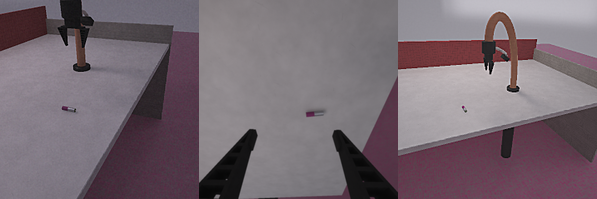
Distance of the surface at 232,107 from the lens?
about 32.2 centimetres

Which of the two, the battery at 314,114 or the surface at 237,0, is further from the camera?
the battery at 314,114

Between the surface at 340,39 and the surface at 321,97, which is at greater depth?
the surface at 321,97

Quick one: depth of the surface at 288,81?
about 28.0 centimetres

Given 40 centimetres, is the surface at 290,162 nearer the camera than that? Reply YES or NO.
NO

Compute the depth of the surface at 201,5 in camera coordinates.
about 18.8 centimetres

